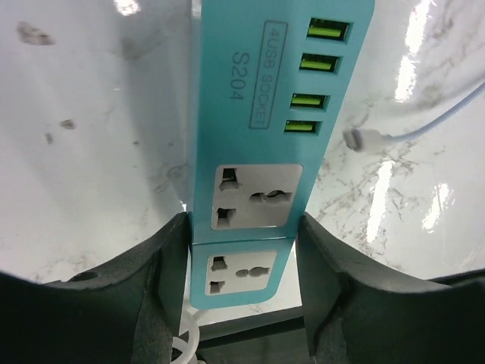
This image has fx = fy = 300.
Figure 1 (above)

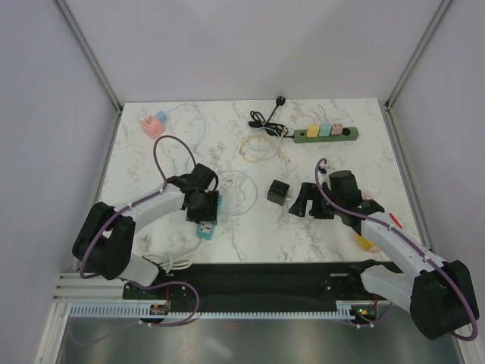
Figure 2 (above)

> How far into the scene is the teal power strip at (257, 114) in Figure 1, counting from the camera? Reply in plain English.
The camera's distance to the teal power strip at (257, 114) in Figure 1 comes out to 9.5 cm.
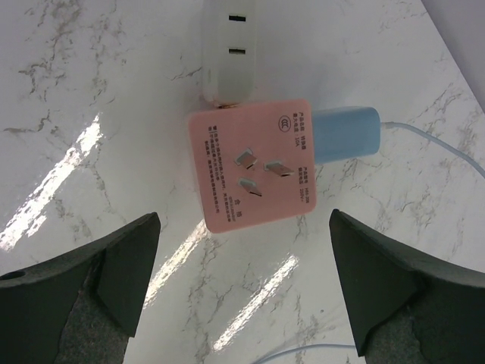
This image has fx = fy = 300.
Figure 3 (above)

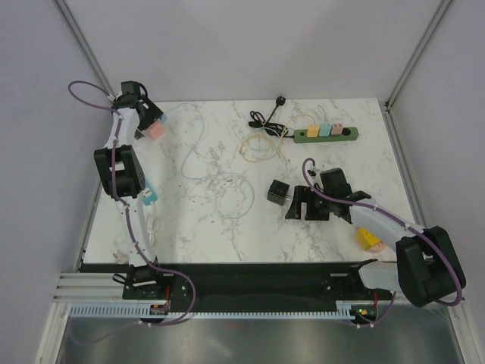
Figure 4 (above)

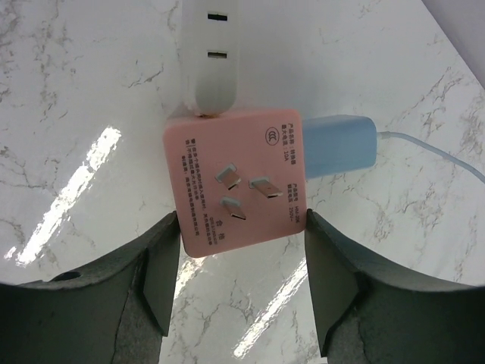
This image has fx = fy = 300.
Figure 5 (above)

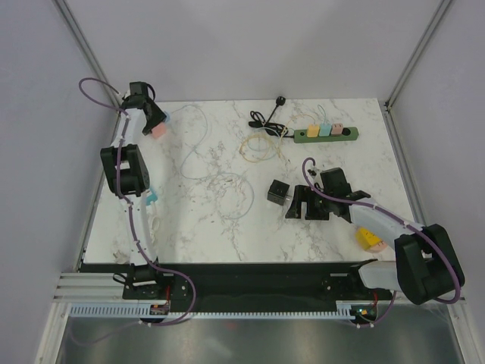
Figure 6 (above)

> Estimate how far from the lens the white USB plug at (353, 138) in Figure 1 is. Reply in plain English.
The white USB plug at (353, 138) in Figure 1 has a depth from the camera of 14.9 cm.
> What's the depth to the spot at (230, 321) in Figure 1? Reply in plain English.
Seen from the camera, the spot at (230, 321) in Figure 1 lies at a depth of 24.0 cm.
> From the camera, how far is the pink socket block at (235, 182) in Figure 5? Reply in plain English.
From the lens, the pink socket block at (235, 182) in Figure 5 is about 12.4 cm away.
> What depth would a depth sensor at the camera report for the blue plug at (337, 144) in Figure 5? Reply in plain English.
The blue plug at (337, 144) in Figure 5 is at a depth of 15.5 cm.
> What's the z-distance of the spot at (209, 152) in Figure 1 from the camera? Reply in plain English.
The spot at (209, 152) in Figure 1 has a depth from the camera of 10.1 cm.
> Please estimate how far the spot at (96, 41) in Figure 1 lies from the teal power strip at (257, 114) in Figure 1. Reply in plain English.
The Euclidean distance from the spot at (96, 41) in Figure 1 to the teal power strip at (257, 114) in Figure 1 measures 6.5 cm.
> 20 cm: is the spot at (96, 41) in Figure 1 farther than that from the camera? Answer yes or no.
no
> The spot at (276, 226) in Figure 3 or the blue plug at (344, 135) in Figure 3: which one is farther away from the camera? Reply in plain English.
Of the pair the spot at (276, 226) in Figure 3 and the blue plug at (344, 135) in Figure 3, the one farther out is the spot at (276, 226) in Figure 3.
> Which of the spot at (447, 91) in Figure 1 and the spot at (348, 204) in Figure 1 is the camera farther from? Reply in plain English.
Given the spot at (447, 91) in Figure 1 and the spot at (348, 204) in Figure 1, the farther one from the lens is the spot at (348, 204) in Figure 1.
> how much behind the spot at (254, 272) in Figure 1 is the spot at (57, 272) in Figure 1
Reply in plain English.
The distance from the camera to the spot at (57, 272) in Figure 1 exceeds that to the spot at (254, 272) in Figure 1 by 2.5 cm.
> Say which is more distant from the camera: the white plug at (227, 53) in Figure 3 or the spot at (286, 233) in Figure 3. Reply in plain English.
Depth comparison of the white plug at (227, 53) in Figure 3 and the spot at (286, 233) in Figure 3: the farther is the spot at (286, 233) in Figure 3.
